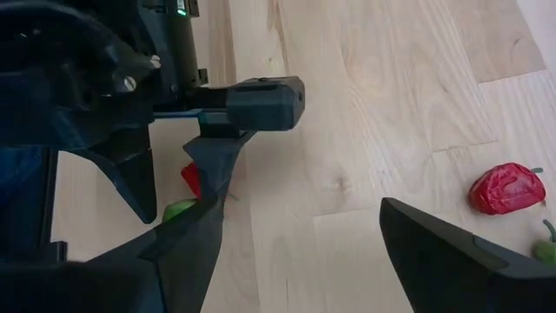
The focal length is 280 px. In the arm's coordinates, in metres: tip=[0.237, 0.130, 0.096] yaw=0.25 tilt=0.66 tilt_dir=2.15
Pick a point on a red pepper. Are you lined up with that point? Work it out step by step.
Red pepper: pixel (506, 190)
Spot straight below the gripper: (329, 218)
Gap right in the picture ≈ 0.110 m
Gap up in the picture ≈ 0.014 m
Picture right, in the arm's axes = (cos(yaw), sin(yaw)) = (cos(0.25), sin(0.25)) = (0.969, 0.247)
Picture up, in the arm's axes = (-sin(yaw), cos(yaw)) = (-0.247, 0.969)
Move = gap right * picture right + gap up * picture up = 0.110 * (0.969, 0.247) + 0.014 * (-0.247, 0.969) = (0.103, 0.041) m
New position = tip + move = (0.237, 0.130) + (0.103, 0.041) = (0.340, 0.171) m
Distance to move = sqrt(0.103^2 + 0.041^2) = 0.111 m
Lined up (within 0.02 m)? 0.111 >= 0.02, so no
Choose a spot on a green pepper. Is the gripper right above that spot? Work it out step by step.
Green pepper: pixel (539, 247)
Spot straight below the gripper: (329, 218)
Gap right in the picture ≈ 0.130 m
Gap up in the picture ≈ -0.019 m
Picture right, in the arm's axes = (cos(yaw), sin(yaw)) = (cos(0.25), sin(0.25)) = (0.969, 0.247)
Picture up, in the arm's axes = (-sin(yaw), cos(yaw)) = (-0.247, 0.969)
Move = gap right * picture right + gap up * picture up = 0.130 * (0.969, 0.247) + (-0.019) * (-0.247, 0.969) = (0.131, 0.014) m
New position = tip + move = (0.237, 0.130) + (0.131, 0.014) = (0.368, 0.144) m
Distance to move = sqrt(0.131^2 + 0.014^2) = 0.132 m
Lined up (within 0.02 m)? 0.132 >= 0.02, so no
